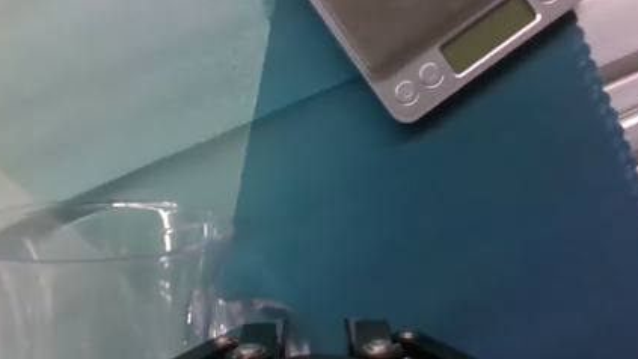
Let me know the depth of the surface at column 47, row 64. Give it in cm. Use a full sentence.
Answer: The surface at column 47, row 64 sits 27.0 centimetres from the camera.
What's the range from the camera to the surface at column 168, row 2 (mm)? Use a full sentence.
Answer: The distance between the lens and the surface at column 168, row 2 is 273 millimetres.
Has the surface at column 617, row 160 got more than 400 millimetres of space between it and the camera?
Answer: no
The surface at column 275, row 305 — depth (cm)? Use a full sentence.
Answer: The surface at column 275, row 305 appears at a camera distance of 28.7 centimetres.
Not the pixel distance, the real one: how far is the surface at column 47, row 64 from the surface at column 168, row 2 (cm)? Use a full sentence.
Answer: The straight-line distance between the surface at column 47, row 64 and the surface at column 168, row 2 is 5.3 centimetres.
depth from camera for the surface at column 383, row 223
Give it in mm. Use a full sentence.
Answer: The surface at column 383, row 223 sits 289 millimetres from the camera.
